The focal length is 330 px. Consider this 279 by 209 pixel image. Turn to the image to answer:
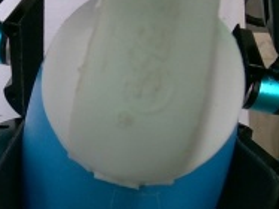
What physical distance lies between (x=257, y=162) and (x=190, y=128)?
26mm

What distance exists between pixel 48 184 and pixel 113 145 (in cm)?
2.3

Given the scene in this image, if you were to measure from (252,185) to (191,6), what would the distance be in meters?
0.048

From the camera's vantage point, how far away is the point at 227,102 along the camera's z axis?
0.080 m

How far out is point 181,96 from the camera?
0.068m

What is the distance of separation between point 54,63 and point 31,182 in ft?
0.107

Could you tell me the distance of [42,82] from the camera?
0.079m

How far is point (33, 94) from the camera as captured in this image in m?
0.084

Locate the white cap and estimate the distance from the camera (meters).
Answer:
(146, 73), 0.067 meters

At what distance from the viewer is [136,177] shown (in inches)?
2.81

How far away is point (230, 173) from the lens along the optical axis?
0.321 feet

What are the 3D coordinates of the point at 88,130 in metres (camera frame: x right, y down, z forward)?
(-0.011, 0.006, 0.068)

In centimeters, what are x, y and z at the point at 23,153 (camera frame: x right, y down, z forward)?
(-3.3, 1.4, 8.7)

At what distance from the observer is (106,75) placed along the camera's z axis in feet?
0.218

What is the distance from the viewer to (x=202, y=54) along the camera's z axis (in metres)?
0.069
